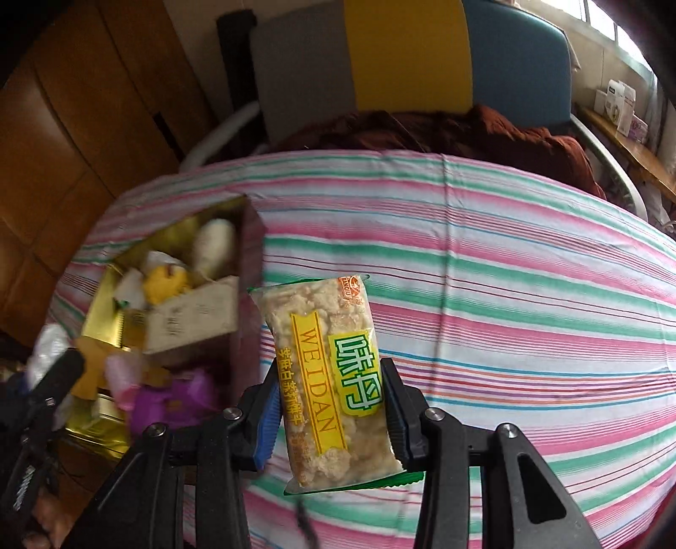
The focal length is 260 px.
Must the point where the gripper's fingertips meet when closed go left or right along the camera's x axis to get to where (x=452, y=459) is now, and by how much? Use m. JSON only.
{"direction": "right", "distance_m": 0.031}

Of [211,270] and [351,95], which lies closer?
[211,270]

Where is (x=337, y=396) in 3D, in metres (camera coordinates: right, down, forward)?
(0.002, 0.040, 0.096)

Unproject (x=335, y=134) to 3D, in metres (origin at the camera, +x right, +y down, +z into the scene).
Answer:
(0.005, -0.320, 0.448)

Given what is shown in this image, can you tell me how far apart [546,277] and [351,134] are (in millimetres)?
421

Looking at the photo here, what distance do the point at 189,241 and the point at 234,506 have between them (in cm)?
32.2

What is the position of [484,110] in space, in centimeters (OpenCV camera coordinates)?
(35.1, -42.6, 40.9)

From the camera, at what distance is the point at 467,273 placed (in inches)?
9.99

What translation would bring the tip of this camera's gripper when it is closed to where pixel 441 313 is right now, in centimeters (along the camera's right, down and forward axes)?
(10.6, -1.8, 11.0)

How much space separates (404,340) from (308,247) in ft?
0.449

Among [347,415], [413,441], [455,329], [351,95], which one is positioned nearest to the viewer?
[413,441]

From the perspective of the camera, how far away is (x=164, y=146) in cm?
64.0

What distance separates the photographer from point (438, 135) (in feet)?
1.492

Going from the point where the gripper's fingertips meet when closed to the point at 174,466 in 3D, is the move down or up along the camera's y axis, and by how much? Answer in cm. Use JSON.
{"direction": "down", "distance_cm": 1.8}

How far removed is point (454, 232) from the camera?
0.880 ft

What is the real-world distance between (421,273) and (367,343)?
172 millimetres

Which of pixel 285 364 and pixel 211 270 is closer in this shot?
pixel 285 364

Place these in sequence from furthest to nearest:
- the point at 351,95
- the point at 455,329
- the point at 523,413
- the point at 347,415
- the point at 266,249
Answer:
the point at 351,95
the point at 266,249
the point at 455,329
the point at 523,413
the point at 347,415

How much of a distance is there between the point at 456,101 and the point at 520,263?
54.9 cm

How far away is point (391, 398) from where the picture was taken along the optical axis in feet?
0.290

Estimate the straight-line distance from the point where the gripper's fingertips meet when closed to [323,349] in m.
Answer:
0.030

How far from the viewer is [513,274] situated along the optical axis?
23.7cm

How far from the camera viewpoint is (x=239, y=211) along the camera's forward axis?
0.259 metres

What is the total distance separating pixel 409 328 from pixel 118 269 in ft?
1.292

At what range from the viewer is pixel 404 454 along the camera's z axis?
0.216 feet

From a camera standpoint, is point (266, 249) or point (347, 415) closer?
point (347, 415)

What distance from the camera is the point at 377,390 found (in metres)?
0.098
